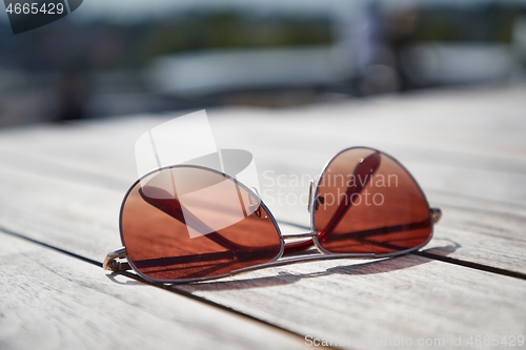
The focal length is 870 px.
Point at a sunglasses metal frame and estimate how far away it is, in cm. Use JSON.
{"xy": [280, 260], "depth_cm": 34.5}
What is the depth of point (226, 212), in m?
0.35
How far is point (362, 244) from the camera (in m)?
0.36
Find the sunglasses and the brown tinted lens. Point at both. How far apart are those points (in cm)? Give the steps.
Sunglasses: at (251, 235), depth ~ 34.4 cm
Brown tinted lens: at (195, 226), depth ~ 34.4 cm
Gap in the image plane ~ 2.3 cm
Depth gap = 34.4 - 34.4 = 0.0 cm
Straight-line distance = sqrt(gap in the image plane**2 + depth gap**2) = sqrt(2.3**2 + 0.0**2) = 2.3 cm
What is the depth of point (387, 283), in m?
0.32
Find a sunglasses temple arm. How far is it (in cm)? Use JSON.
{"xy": [353, 190], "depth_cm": 37.7}
